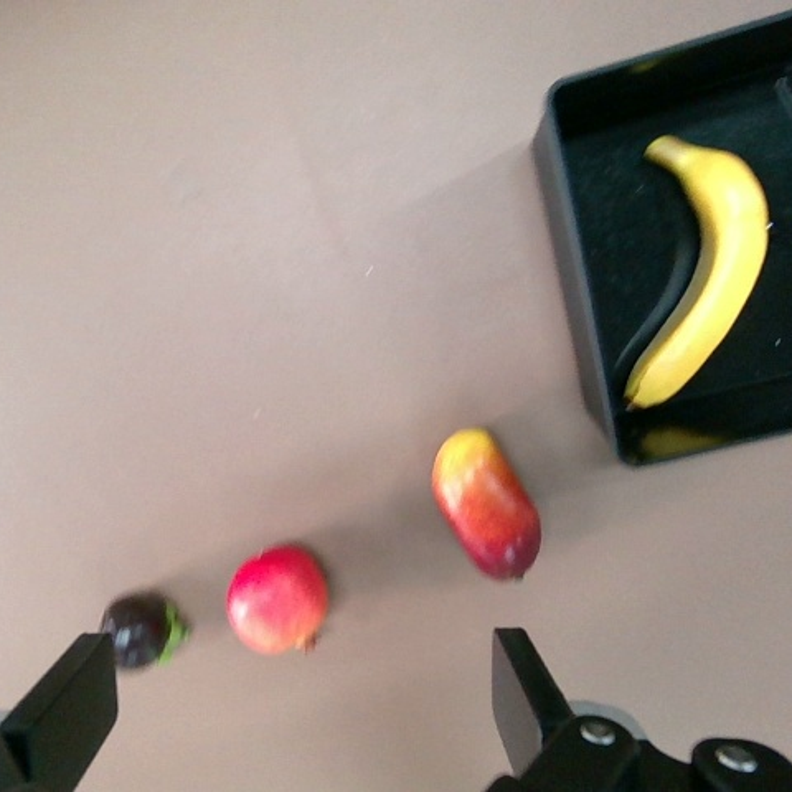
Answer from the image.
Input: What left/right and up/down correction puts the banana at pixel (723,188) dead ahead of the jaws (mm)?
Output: Right: 264 mm, then up: 183 mm
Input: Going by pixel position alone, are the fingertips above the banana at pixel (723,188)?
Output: No
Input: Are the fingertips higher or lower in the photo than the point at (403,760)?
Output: Higher
